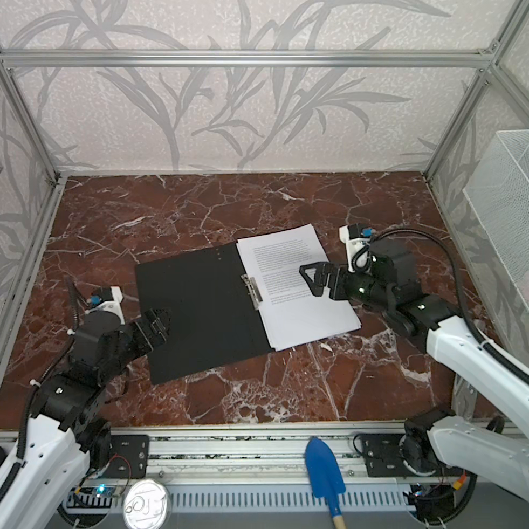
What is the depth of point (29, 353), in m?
0.884
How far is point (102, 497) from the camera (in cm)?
73.3
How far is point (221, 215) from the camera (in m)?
1.140
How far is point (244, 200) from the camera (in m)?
1.176
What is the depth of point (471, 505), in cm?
70.7
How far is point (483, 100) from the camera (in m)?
1.038
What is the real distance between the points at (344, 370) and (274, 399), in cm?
16.8
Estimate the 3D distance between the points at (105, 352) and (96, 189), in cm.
67.2
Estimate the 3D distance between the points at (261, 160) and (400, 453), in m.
0.817
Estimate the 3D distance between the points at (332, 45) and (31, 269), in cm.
95.8
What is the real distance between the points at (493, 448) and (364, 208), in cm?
70.2
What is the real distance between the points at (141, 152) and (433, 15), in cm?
84.1
